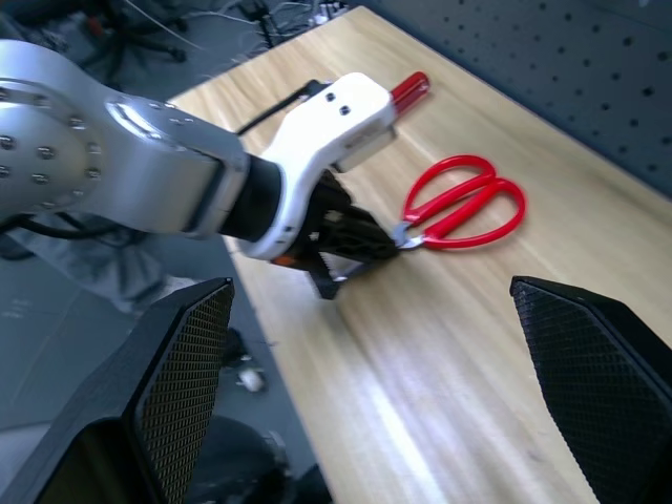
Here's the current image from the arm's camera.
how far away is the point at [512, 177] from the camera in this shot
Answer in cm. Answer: Roughly 32.1 cm from the viewpoint.
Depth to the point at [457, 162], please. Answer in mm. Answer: Around 339 mm.
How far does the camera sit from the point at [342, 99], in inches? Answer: It's 8.8 in away.
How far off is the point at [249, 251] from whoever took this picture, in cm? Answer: It's about 24.1 cm away.
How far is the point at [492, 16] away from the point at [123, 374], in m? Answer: ~0.389 m
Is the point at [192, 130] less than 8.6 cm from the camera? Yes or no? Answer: No
